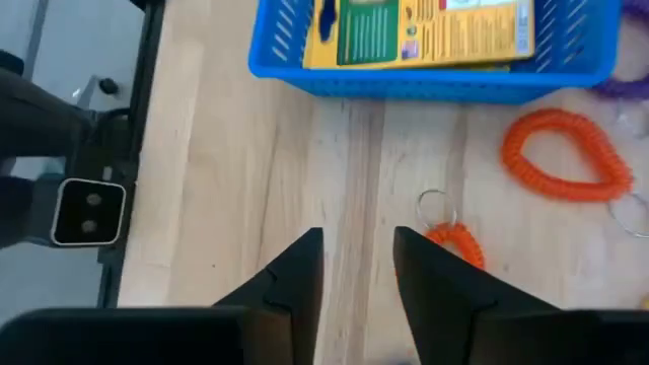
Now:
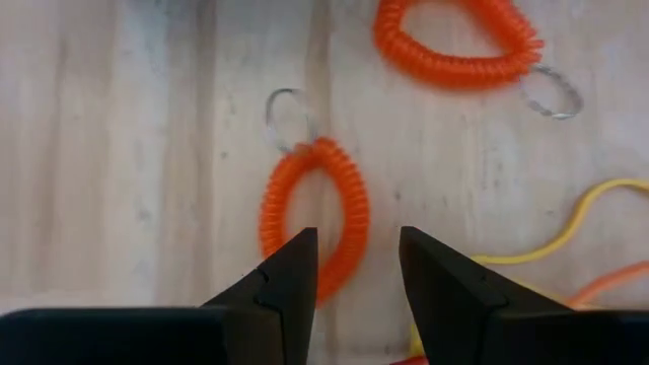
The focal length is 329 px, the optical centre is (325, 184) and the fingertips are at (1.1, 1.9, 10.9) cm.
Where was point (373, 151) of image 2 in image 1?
[492, 237]
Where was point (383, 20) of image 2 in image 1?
[509, 148]
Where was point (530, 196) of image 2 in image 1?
[610, 286]
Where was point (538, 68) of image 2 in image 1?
[628, 196]
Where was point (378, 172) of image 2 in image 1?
[494, 252]
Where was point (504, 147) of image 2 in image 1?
[593, 249]
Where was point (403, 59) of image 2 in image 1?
[522, 176]
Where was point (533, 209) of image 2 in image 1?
[612, 296]
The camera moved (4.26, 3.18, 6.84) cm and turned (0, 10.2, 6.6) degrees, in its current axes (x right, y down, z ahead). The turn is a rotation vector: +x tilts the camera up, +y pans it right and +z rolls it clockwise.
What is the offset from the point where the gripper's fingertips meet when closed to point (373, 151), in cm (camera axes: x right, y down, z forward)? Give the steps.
In image 1: (492, 237)
Lens distortion: small
With the camera's turn undone = (492, 237) rotated by (0, -10.2, -6.6) degrees = (428, 218)
Parallax in y = 218 − 151 = 67 px
Pixels from centre = 218 − 184 = 34 px
Depth = (focal length × move down − pixels from centre × move ahead) ÷ parallax = (329 × 3.18 − 34 × 6.84) ÷ 67 = (1046.22 − 232.56) ÷ 67 = 813.66 ÷ 67 = 12.1 cm
Right of the camera = (x − centre x) × depth ÷ focal length = (373 − 325) × 12.1 ÷ 329 = 1.8 cm
Down from the camera = (y − centre y) × depth ÷ focal length = (151 − 184) × 12.1 ÷ 329 = -1.2 cm
Offset = (right, down, depth) − fingertips = (1.8, -1.2, 12.1) − (1.1, 1.9, 10.9) = (0.7, -3.1, 1.2) cm
Would the fingertips close on that exact spot? no
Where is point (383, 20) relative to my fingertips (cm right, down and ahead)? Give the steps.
In image 1: (509, 148)
Lens distortion: small
With the camera's turn undone = (509, 148) rotated by (0, -10.2, -6.6) degrees = (434, 135)
Parallax in y = 135 − 20 = 115 px
Pixels from centre = 135 − 184 = -49 px
Depth = (focal length × move down − pixels from centre × move ahead) ÷ parallax = (329 × 3.18 − (-49) × 6.84) ÷ 115 = (1046.22 − (-335.16)) ÷ 115 = 1381.38 ÷ 115 = 12.0 cm
Right of the camera = (x − centre x) × depth ÷ focal length = (383 − 325) × 12.0 ÷ 329 = 2.1 cm
Down from the camera = (y − centre y) × depth ÷ focal length = (20 − 184) × 12.0 ÷ 329 = -6.0 cm
Offset = (right, down, depth) − fingertips = (2.1, -6.0, 12.0) − (1.1, 1.9, 10.9) = (1.0, -7.9, 1.1) cm
Would the fingertips close on that exact spot? no
